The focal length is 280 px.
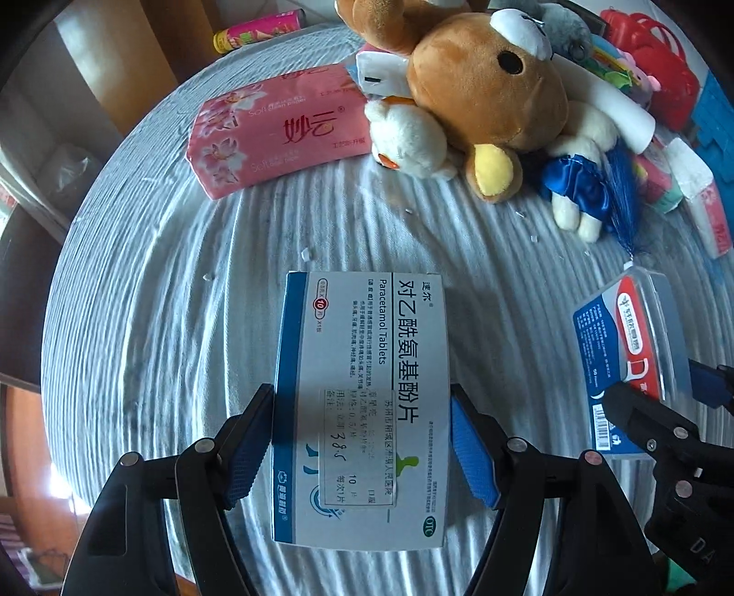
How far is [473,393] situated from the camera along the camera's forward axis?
11.8 cm

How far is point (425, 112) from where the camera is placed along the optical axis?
121 mm

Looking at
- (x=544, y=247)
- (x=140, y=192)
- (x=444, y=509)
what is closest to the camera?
(x=444, y=509)

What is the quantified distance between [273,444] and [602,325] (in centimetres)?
16.2

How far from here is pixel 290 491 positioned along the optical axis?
88 millimetres

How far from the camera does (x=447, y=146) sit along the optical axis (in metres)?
0.136

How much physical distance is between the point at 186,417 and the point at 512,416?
0.540ft

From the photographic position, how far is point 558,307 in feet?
0.421

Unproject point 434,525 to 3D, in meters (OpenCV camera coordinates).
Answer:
(0.027, 0.079, 0.081)

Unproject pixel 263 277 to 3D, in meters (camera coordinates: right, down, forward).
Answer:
(-0.054, -0.019, 0.147)

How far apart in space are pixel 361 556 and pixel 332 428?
0.072 metres

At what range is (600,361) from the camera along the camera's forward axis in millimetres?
104

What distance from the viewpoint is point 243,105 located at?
0.133m

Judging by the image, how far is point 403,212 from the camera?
155 mm

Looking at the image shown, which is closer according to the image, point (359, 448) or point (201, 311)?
point (359, 448)

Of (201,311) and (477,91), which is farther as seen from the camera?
(201,311)

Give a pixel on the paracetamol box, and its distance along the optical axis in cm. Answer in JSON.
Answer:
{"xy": [363, 404], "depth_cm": 10.0}

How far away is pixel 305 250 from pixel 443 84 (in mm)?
120
